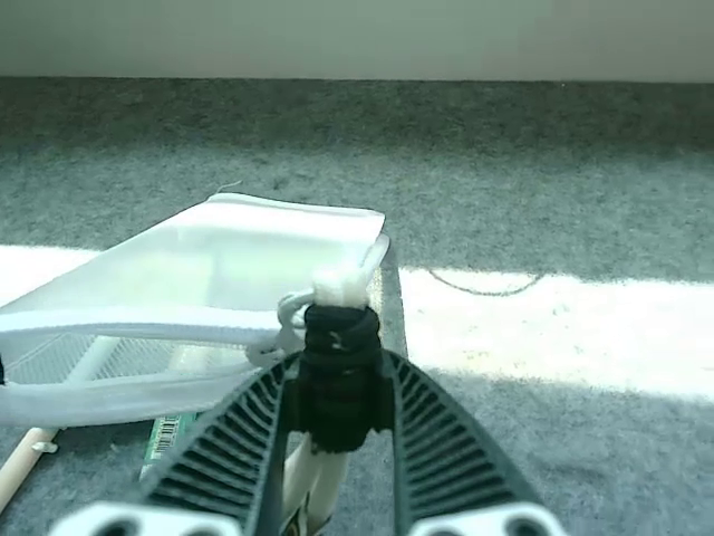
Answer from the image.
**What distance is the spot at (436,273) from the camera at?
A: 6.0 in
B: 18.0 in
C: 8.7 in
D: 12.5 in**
D

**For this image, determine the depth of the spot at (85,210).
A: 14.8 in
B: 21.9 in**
A

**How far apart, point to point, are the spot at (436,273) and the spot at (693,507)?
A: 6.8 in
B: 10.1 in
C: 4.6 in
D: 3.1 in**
A

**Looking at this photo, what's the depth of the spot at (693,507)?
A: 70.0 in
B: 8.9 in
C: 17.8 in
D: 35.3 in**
B

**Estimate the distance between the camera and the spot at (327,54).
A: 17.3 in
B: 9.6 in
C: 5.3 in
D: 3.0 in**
A

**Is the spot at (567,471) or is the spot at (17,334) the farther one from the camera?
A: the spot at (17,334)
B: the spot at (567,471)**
B

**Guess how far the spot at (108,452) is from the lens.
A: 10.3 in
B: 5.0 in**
A

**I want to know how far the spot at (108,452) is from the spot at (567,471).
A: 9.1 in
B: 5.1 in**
A

